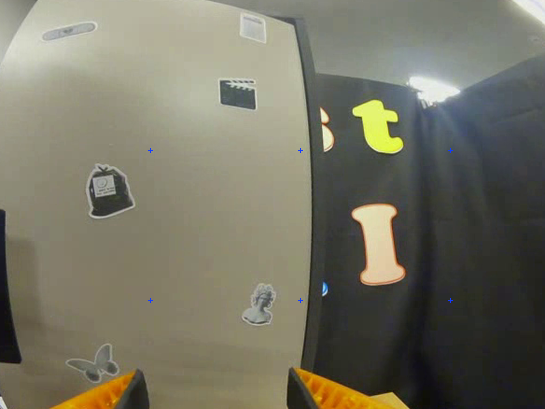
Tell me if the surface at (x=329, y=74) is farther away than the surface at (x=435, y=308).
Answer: Yes
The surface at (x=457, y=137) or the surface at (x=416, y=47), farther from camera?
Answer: The surface at (x=416, y=47), by depth.
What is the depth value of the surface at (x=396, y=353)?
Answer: Its depth is about 87.0 cm.
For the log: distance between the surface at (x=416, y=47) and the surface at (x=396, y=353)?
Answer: I'd say 159.5 cm.
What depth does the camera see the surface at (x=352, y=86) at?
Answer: Looks like 130.2 cm.
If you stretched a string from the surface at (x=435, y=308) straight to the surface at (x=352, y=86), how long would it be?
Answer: 111.3 cm
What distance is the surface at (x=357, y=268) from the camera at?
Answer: 93.8 cm.
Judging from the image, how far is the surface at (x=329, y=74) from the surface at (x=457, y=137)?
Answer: Somewhere around 67.2 cm.
